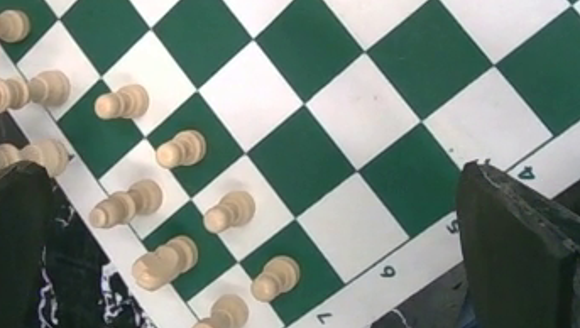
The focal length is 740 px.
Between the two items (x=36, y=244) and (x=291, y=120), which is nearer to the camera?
(x=36, y=244)

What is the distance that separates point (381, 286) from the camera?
325 millimetres

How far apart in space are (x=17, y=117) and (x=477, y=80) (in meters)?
0.232

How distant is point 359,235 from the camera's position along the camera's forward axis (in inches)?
12.77

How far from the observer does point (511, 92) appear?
0.290m

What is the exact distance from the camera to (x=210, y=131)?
34.0 cm

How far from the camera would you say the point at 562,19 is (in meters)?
0.278

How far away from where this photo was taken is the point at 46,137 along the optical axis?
37.3 cm

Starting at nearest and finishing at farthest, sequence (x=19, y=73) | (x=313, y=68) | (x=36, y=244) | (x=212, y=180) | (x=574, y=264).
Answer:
(x=574, y=264) → (x=36, y=244) → (x=313, y=68) → (x=212, y=180) → (x=19, y=73)

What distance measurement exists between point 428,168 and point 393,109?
2.9 cm

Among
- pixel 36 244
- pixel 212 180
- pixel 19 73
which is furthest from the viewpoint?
pixel 19 73

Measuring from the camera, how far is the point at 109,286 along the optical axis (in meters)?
0.378

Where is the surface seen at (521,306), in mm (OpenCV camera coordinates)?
(35, 21, 113)

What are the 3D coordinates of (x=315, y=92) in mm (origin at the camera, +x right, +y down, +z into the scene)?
(11, -32, 318)

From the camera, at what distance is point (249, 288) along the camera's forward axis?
348mm

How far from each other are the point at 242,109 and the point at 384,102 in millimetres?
66

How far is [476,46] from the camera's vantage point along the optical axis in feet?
0.954

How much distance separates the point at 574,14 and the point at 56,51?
240mm

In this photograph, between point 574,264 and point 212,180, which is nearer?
point 574,264

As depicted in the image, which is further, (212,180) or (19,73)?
(19,73)

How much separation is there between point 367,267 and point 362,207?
0.027 meters

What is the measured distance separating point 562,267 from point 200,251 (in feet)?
0.890

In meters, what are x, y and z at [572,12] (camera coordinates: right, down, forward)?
(0.108, -0.058, 0.276)
